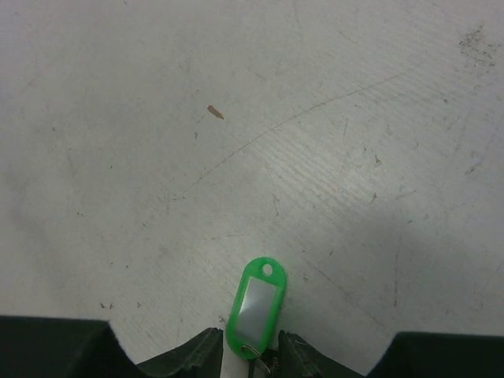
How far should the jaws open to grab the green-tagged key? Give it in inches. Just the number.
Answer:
0.8
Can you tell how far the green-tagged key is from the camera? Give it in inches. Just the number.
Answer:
5.5
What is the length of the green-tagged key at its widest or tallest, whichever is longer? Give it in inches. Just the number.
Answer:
1.8
